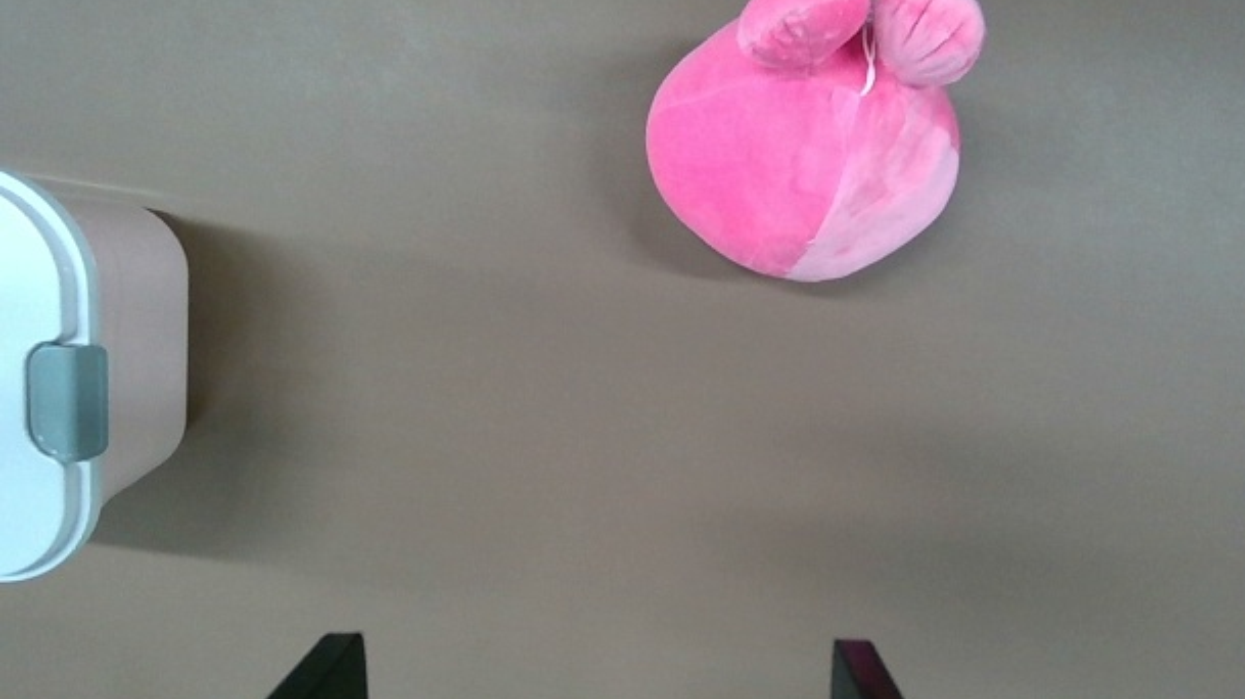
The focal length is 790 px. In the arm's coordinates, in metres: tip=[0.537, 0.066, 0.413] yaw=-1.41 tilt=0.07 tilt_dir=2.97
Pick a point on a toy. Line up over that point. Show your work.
Toy: pixel (810, 131)
Spot straight below the gripper: (652, 348)
Error right in the image: about 0.085 m
Error up in the image: about 0.133 m
Image right, in the arm's axes = (cos(yaw), sin(yaw)) = (cos(-1.41), sin(-1.41)) = (0.160, -0.987)
Image up, in the arm's axes = (-sin(yaw), cos(yaw)) = (0.987, 0.160)
Move = error right * image right + error up * image up = 0.085 * (0.160, -0.987) + 0.133 * (0.987, 0.160) = (0.145, -0.063) m
Target = tip + move = (0.537, 0.066) + (0.145, -0.063) = (0.682, 0.003) m
Distance to move = sqrt(0.145^2 + (-0.063)^2) = 0.158 m
Lined up before the move (within 0.02 m)? 0.158 >= 0.02, so no
